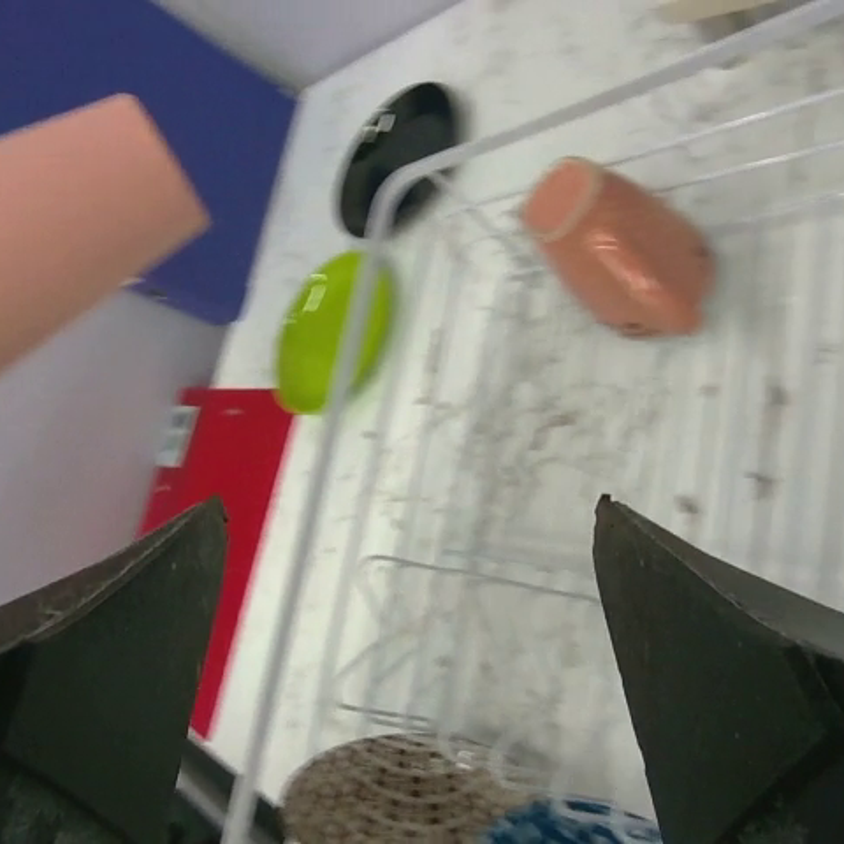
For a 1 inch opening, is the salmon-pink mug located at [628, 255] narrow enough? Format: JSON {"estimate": false}
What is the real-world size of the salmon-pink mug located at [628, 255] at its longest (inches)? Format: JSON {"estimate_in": 3.8}
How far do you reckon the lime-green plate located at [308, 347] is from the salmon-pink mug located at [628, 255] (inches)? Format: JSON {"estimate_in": 14.7}
